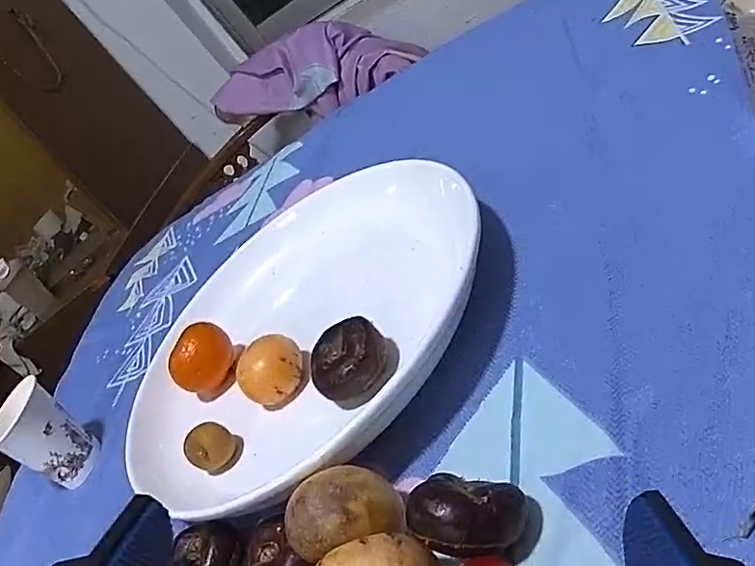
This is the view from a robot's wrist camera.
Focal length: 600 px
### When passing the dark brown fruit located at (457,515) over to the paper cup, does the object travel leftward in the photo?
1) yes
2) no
1) yes

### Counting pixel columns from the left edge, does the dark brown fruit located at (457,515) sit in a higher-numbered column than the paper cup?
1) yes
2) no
1) yes

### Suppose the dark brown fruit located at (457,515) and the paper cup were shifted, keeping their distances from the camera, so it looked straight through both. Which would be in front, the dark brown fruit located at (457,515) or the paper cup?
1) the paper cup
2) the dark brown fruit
2) the dark brown fruit

